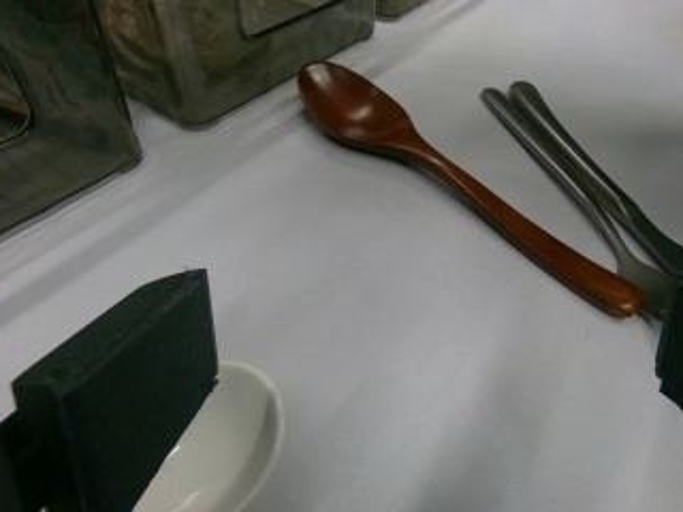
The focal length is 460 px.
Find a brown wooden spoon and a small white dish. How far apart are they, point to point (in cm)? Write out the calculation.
Brown wooden spoon: at (353, 109), depth ≈ 21.3 cm
Small white dish: at (210, 476), depth ≈ 11.9 cm
Offset across the image ≈ 12.7 cm
Depth offset = 21.3 - 11.9 = 9.4 cm
Distance = √(offset across the image² + depth offset²) = √(12.7² + 9.4²) = 15.8 cm
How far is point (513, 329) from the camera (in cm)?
15.9
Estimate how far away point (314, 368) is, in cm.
14.2
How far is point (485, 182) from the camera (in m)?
0.211
